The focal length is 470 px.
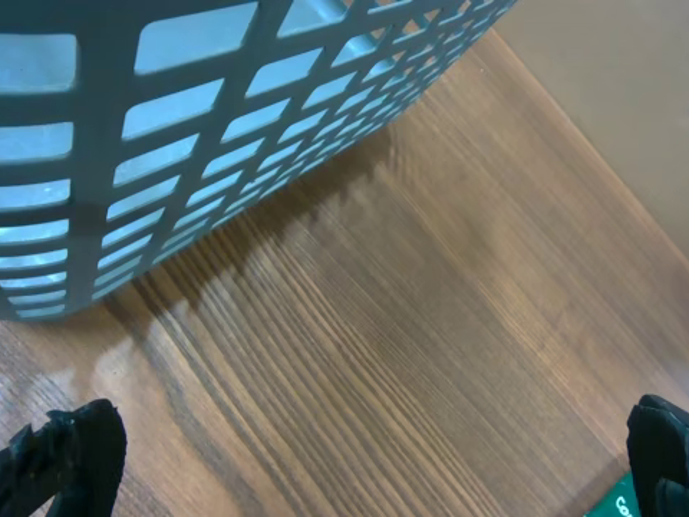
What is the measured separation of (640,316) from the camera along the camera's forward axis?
497 mm

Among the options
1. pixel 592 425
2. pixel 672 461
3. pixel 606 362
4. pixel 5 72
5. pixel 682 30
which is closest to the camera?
pixel 672 461

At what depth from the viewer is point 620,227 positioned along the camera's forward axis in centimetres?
56.0

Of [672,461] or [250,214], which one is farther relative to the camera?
[250,214]

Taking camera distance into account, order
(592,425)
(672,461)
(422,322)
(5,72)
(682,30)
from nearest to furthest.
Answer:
(672,461) < (5,72) < (422,322) < (592,425) < (682,30)

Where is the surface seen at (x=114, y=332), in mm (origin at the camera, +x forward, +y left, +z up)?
(260, 122, -39)

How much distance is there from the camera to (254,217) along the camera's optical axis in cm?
32.9

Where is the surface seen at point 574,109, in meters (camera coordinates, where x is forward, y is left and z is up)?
(0.619, -0.321, 0.207)

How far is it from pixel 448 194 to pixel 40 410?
34.0 cm

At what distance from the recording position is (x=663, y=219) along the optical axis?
0.616m

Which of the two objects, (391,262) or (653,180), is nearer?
(391,262)

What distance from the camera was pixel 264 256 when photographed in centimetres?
31.9

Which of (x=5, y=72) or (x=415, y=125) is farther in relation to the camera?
(x=415, y=125)

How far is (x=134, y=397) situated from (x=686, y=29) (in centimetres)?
65.4

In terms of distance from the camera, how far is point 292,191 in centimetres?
35.2

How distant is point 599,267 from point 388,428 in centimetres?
33.9

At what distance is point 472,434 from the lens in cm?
33.1

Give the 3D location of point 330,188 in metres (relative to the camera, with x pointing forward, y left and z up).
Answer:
(0.371, 0.010, 0.055)

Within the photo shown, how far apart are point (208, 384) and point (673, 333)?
525 millimetres

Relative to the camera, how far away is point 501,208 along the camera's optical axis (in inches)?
18.17

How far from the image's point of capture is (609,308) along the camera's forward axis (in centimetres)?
47.4

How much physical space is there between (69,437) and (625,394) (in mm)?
481

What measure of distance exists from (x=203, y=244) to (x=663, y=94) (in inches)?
22.77
